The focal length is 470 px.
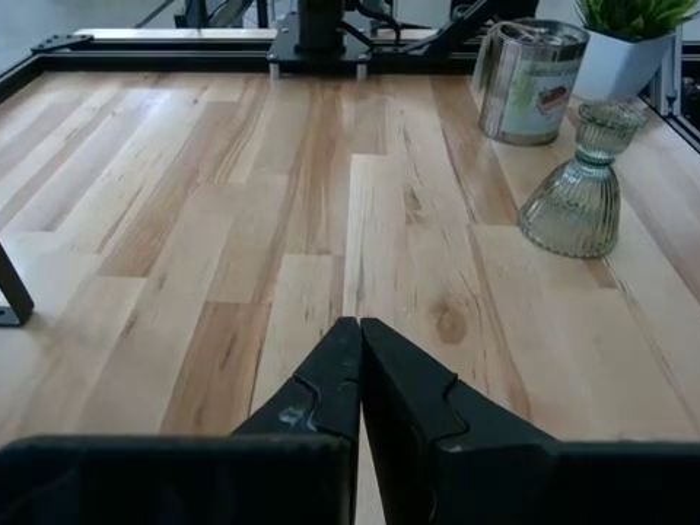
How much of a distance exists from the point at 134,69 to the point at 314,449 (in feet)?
2.257

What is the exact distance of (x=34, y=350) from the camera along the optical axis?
0.856 ft

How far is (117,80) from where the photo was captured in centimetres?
57.6

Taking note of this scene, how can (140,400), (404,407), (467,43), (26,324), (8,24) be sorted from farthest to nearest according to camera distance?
(8,24), (467,43), (26,324), (140,400), (404,407)

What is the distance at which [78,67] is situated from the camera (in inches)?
23.64

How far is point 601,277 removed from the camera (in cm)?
32.0

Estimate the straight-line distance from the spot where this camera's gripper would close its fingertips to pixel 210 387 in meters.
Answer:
0.164

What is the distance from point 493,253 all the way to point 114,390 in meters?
0.255

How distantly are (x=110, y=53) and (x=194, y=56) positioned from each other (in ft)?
0.390

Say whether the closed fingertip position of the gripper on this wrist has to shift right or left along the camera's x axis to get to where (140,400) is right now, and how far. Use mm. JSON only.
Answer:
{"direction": "left", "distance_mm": 112}

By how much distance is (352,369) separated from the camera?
0.079 m

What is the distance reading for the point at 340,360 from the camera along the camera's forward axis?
82 mm

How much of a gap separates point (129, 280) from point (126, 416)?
4.16 inches

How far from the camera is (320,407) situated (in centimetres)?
6.5

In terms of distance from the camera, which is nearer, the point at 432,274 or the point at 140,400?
the point at 140,400

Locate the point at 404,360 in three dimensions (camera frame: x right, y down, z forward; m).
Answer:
(0.009, 0.017, 0.082)

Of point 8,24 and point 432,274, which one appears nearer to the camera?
point 432,274

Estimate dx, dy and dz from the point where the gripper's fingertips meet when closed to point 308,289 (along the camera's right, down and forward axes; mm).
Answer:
(-29, -3, 196)

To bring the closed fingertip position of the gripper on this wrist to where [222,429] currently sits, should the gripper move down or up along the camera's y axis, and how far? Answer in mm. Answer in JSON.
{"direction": "down", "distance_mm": 63}

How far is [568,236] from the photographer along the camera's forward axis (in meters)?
0.332

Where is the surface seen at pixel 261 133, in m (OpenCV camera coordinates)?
(-0.089, -0.129, 0.470)

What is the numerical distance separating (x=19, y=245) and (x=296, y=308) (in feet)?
0.721

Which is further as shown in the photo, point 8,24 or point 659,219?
point 8,24

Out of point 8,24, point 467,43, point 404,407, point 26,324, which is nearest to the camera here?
point 404,407

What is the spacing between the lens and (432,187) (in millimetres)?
399

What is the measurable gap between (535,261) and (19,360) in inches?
12.96

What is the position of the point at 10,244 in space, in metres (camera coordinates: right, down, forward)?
(-0.254, -0.014, 0.333)
